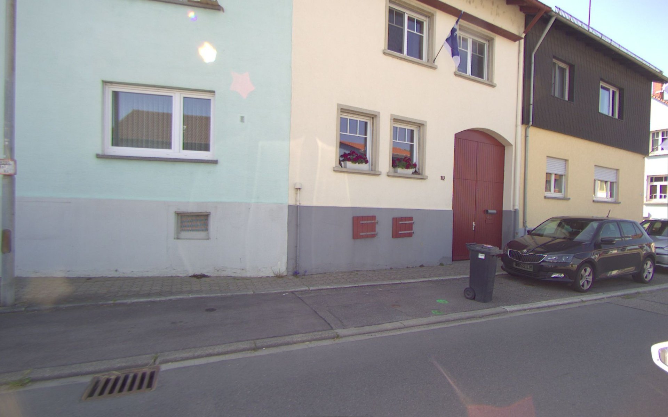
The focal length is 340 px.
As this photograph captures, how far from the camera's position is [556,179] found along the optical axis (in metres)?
12.6

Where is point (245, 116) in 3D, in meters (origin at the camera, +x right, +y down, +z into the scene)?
(-1.80, -1.80, 6.80)

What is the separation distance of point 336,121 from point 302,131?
0.83 m

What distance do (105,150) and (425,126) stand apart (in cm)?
713

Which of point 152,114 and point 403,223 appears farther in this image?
point 403,223

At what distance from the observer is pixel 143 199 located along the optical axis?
6.39 meters

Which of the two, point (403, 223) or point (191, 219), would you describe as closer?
point (191, 219)

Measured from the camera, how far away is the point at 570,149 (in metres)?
12.4

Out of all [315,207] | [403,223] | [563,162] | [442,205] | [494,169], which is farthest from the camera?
[563,162]

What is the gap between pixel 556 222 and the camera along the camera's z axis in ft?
28.9

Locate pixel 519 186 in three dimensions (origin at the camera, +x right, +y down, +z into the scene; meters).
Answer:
(5.81, -0.75, 10.87)

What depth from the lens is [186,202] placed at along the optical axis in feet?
22.0

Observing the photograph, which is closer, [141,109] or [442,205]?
[141,109]

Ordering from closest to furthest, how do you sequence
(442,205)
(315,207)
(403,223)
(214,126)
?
(214,126), (315,207), (403,223), (442,205)

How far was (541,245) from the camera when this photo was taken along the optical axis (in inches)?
277

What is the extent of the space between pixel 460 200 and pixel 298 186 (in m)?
5.26

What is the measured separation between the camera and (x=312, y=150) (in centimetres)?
728

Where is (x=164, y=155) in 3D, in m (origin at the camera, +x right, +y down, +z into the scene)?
(-3.28, -1.02, 6.52)

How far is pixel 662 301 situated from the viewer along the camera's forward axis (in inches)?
240

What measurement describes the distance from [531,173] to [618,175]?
6.57m

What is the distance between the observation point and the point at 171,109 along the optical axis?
6.58 m

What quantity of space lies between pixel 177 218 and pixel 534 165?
1081cm

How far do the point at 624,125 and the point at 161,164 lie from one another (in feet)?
57.9
